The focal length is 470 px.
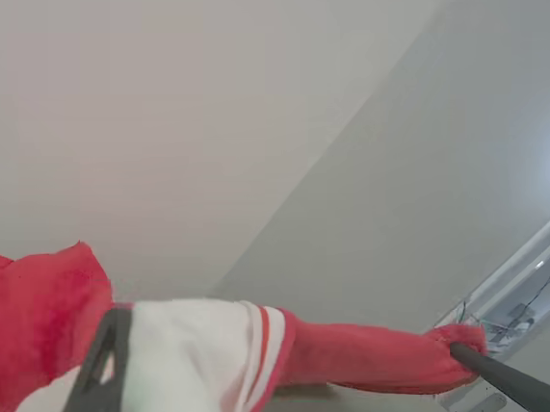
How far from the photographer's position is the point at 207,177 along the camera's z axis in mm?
514

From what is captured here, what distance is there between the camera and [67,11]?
334 millimetres

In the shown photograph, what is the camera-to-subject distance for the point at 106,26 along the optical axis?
358mm

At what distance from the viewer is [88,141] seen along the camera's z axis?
400 mm

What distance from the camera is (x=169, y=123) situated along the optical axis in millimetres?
442

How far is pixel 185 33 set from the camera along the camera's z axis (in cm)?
40.6

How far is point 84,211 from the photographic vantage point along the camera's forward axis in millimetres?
436

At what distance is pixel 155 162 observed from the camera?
458 mm
